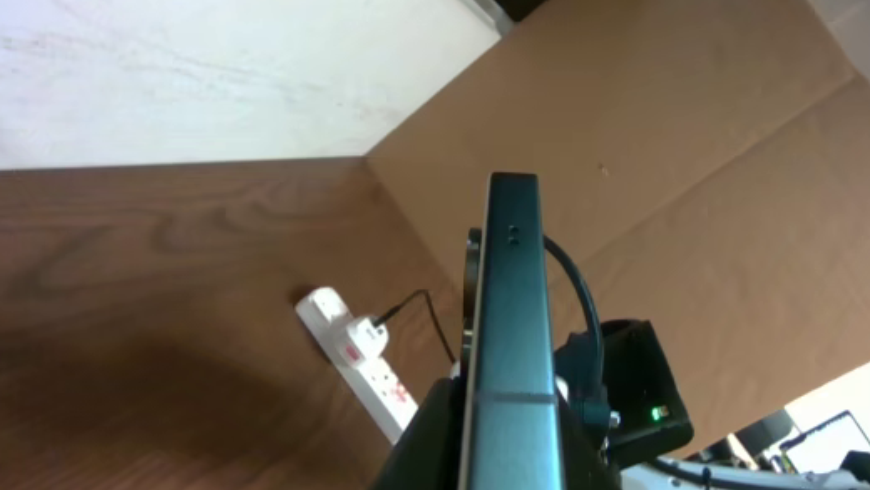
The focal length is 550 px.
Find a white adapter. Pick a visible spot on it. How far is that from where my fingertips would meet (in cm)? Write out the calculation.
Where the fingertips would meet: at (492, 409), depth: about 9.5 cm
White adapter: at (350, 338), depth: about 61.3 cm
Forward = object depth - fingertip depth = 61.3 - 9.5 = 51.8 cm
Right of the fingertips: about -16.5 cm
Down from the fingertips: about 10.4 cm
Distance = sqrt(forward^2 + right^2 + down^2) = sqrt(51.8^2 + (-16.5)^2 + 10.4^2) = 55.4 cm
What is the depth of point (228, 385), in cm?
50.3
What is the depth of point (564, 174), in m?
0.964
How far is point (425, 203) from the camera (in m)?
1.054
